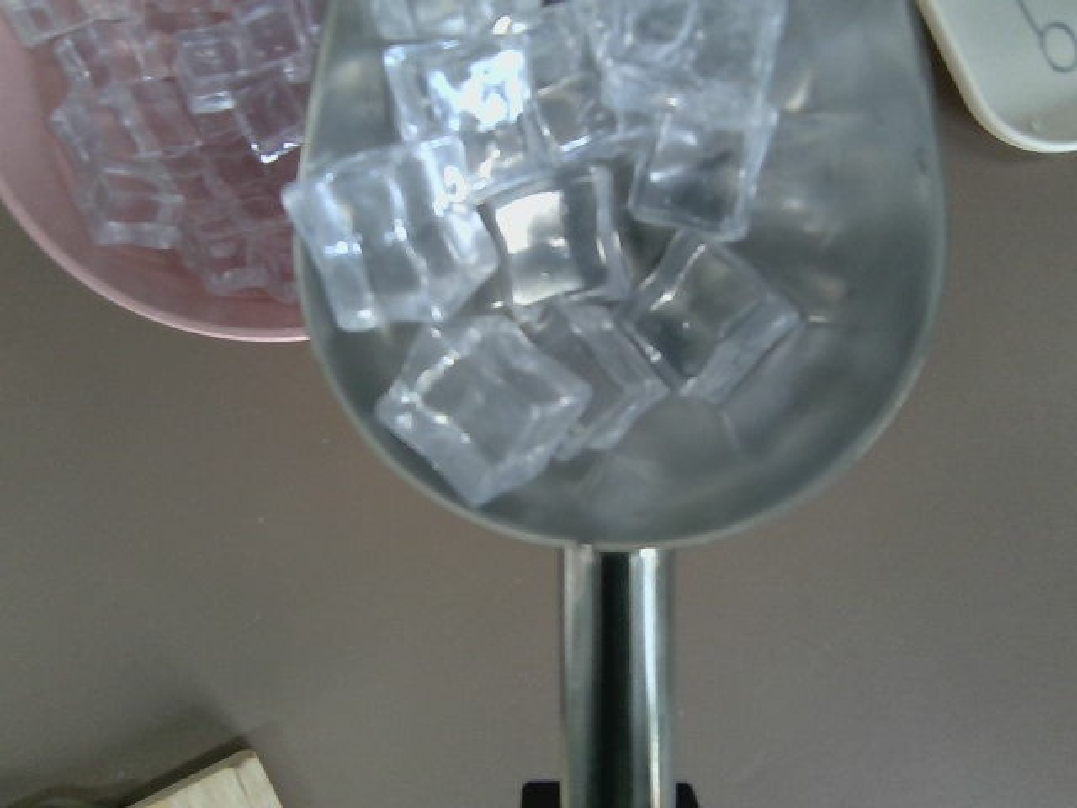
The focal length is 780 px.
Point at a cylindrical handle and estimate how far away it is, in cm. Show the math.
Pixel: (618, 593)
Endpoints: (564, 676), (670, 676)
Span in pixels = 670 - 564 = 106 px
Real span ≈ 1.5 cm
Distance = focal length * real span / span in pixels = 780 * 1.5 / 106 = 11.0 cm
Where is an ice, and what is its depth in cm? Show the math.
Pixel: (480, 403)
Endpoints: (412, 348), (549, 462)
Span in pixels = sqrt((549 - 412)^2 + (462 - 348)^2) = 178 px
Real span ≈ 2.9 cm
Distance = focal length * real span / span in pixels = 780 * 2.9 / 178 = 12.7 cm
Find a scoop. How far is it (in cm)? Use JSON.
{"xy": [847, 223], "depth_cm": 12.7}
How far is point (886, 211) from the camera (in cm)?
12.6
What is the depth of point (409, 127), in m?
0.128
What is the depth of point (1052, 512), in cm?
28.1
